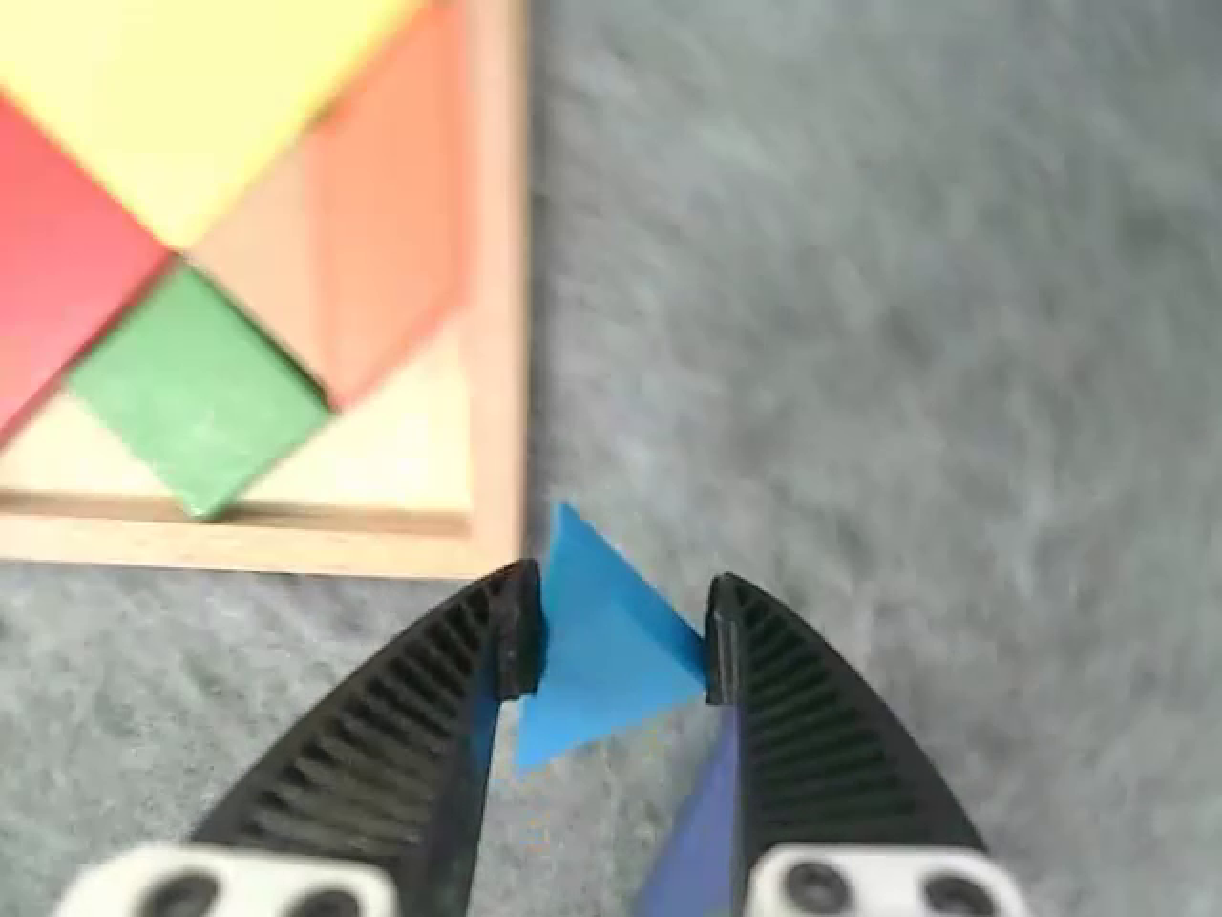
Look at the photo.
Quick one: is the green square under 0.082 metres wide? Format: JSON
=> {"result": true}
Estimate the distance that separates the green square at x=201, y=396 and the wooden tray at x=409, y=488. Measure in metres. A rough figure will do. Format: JSON
=> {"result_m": 0.04}
